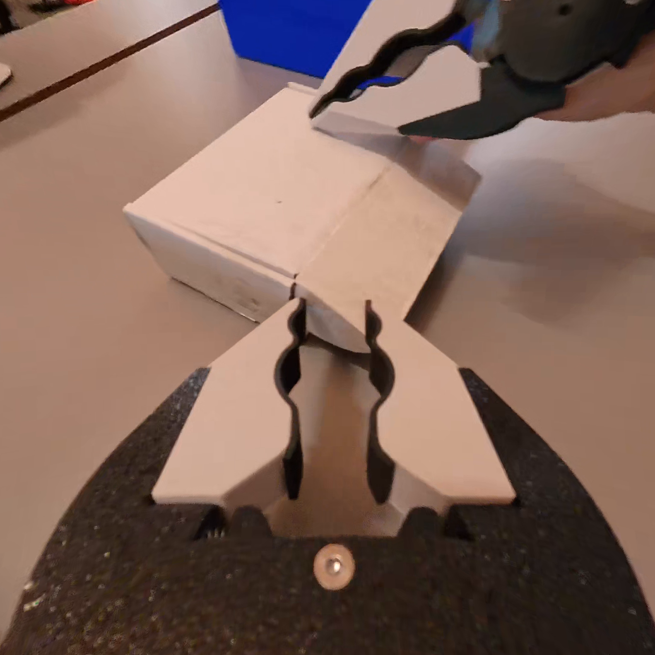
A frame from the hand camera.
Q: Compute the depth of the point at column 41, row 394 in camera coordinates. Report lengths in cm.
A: 18.3 cm
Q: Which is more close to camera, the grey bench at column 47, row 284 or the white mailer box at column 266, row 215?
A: The white mailer box
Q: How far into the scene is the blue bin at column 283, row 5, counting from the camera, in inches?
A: 12.8 in
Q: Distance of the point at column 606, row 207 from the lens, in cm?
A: 24.9 cm
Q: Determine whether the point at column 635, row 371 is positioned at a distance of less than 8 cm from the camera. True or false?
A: False
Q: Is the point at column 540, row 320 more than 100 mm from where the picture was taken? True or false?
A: True
